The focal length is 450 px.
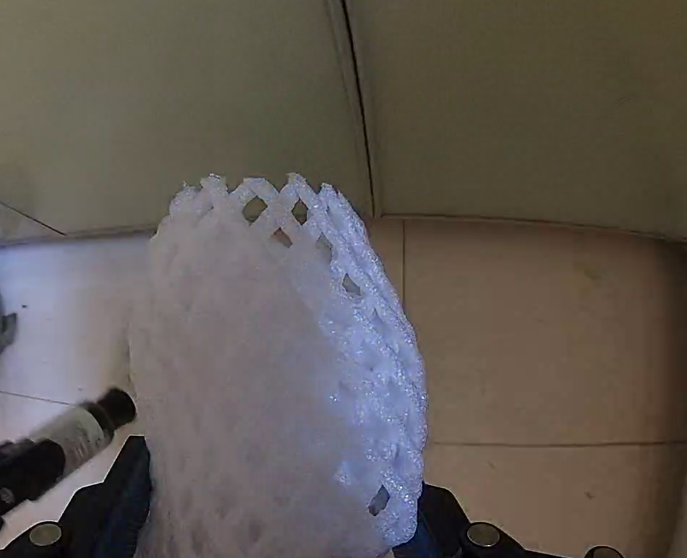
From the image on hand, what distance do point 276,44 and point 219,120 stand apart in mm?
67

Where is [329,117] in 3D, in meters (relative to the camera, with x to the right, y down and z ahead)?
(-0.005, -0.081, 0.213)

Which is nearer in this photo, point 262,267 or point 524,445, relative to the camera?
point 262,267

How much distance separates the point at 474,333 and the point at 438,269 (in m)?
0.061

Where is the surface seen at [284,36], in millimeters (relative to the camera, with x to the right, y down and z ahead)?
(-19, -96, 155)

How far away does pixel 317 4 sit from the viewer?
139 millimetres

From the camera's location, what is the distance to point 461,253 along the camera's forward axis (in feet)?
1.216

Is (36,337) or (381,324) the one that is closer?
(381,324)

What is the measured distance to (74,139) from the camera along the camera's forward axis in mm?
216

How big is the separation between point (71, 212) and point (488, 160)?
0.320 m

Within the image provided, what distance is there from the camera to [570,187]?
258mm

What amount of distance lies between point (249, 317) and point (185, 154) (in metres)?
0.205

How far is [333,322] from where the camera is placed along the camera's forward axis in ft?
0.267

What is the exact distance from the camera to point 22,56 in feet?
0.454

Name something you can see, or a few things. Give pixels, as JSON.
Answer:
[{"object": "white foam net", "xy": [272, 395]}]

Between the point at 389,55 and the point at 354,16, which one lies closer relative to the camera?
the point at 354,16

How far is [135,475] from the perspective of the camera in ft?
0.259

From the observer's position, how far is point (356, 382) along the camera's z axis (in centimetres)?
8.0
